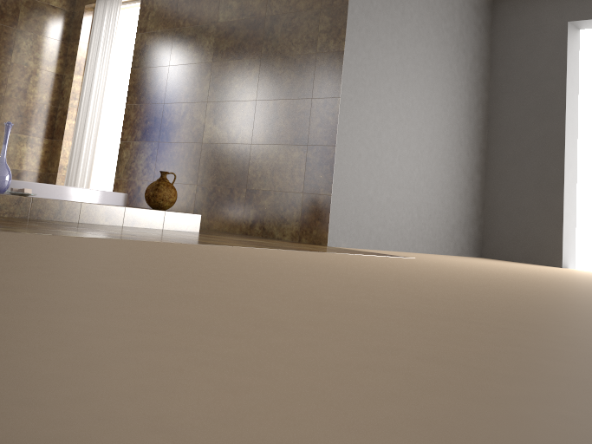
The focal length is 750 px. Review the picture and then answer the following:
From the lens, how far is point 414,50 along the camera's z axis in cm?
621

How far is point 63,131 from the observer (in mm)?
7836

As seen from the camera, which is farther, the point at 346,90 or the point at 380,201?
the point at 380,201

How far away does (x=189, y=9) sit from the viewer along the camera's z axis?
667 centimetres

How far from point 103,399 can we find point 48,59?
778 centimetres

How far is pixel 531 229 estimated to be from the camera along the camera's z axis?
696 centimetres

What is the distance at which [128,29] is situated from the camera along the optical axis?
316 inches

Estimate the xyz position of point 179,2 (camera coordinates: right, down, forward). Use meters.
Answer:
(-1.09, -2.04, 6.77)

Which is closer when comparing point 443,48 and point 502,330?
point 502,330

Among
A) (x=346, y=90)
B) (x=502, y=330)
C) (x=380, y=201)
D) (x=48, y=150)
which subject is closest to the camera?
(x=502, y=330)

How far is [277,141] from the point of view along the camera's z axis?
5857mm

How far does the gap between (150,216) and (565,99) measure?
3963 millimetres

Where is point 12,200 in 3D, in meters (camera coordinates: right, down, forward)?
(-1.61, -0.12, 4.27)

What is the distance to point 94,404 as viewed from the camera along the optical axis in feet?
2.10

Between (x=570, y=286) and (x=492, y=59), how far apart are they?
4.17 meters

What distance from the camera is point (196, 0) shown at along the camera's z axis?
6623mm

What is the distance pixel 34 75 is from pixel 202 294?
22.6ft

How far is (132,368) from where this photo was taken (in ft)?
2.59

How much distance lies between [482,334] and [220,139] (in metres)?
5.04

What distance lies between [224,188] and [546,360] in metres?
5.12

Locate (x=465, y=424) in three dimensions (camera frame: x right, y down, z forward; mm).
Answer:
(150, 174, 728)

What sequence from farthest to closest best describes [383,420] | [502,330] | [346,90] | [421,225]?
[421,225] → [346,90] → [502,330] → [383,420]
